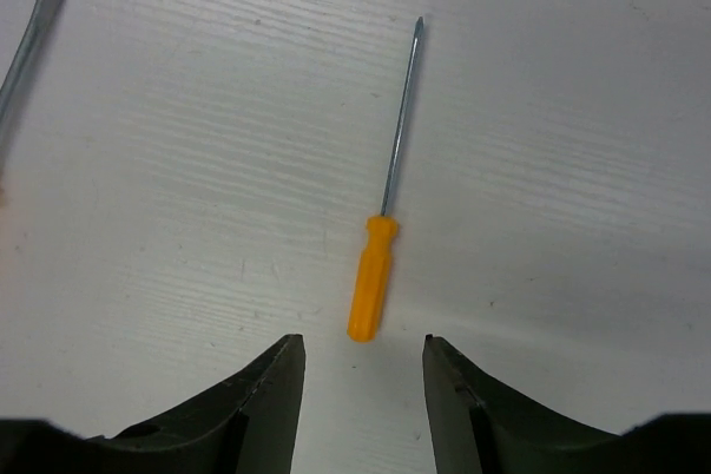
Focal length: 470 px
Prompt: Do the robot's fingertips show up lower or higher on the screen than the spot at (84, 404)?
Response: Higher.

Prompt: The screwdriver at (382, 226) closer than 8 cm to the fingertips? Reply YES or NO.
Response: YES.

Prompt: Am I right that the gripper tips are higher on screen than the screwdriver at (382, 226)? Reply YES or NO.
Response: NO.

